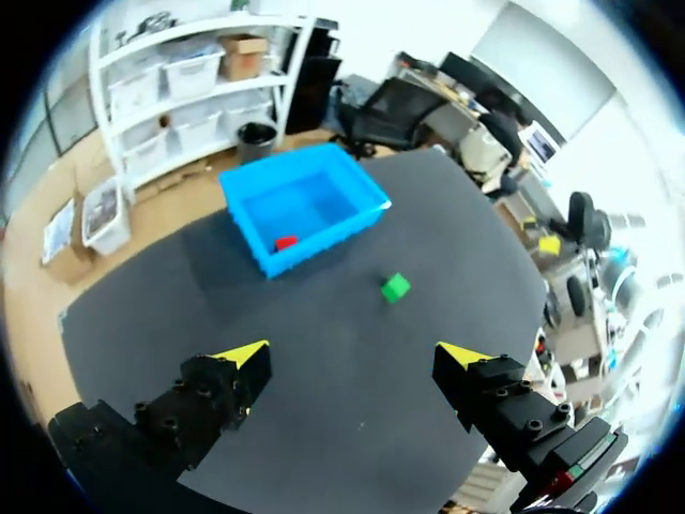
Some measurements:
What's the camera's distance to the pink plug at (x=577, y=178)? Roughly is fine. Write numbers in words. no pink plug in view
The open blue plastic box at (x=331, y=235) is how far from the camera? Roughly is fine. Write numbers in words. thirty centimetres
